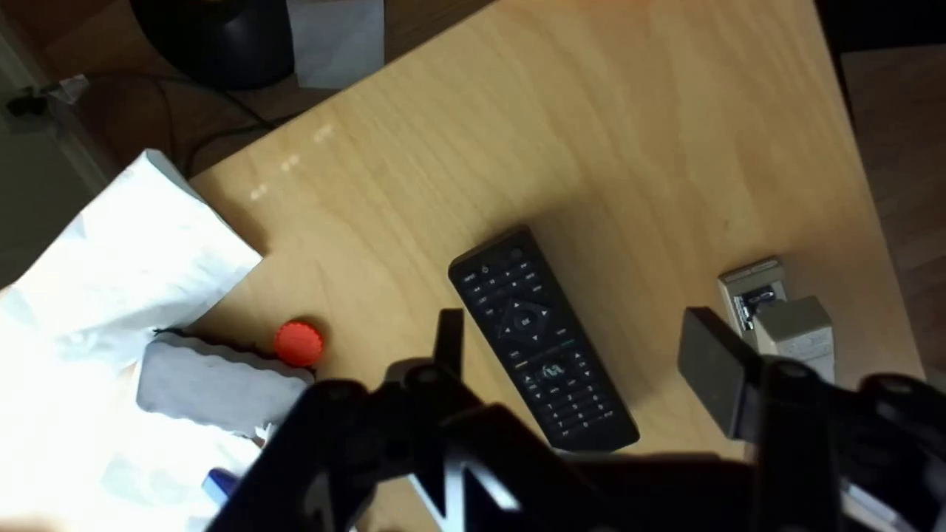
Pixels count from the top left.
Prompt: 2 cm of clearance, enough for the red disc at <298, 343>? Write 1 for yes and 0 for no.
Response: 0

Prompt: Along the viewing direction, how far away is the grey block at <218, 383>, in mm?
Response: 349 mm

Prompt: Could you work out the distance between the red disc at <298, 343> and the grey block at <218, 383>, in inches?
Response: 2.2 in

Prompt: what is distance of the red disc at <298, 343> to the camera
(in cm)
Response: 35.5 cm

